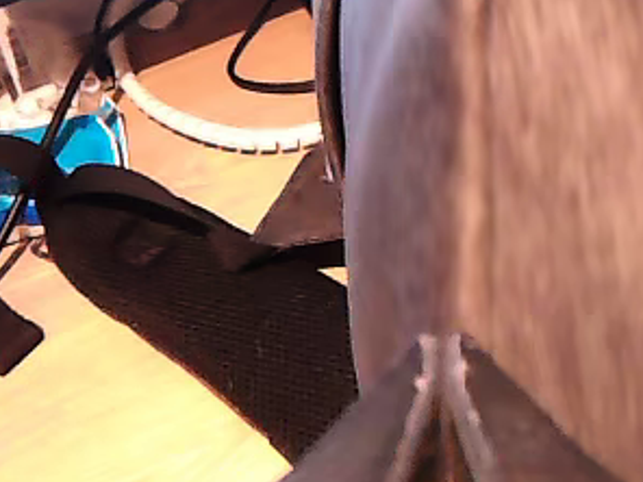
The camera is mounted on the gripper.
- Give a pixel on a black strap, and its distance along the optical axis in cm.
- [207, 294], 47.4 centimetres
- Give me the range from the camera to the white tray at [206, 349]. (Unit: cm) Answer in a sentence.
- I don't see any white tray in this image.
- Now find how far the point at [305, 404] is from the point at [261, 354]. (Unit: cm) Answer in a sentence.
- Between the point at [261, 354] and the point at [305, 404], the distance is 3.3 centimetres.
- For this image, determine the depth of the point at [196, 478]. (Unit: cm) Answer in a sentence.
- Looking through the camera, the point at [196, 478] is about 43.3 centimetres away.
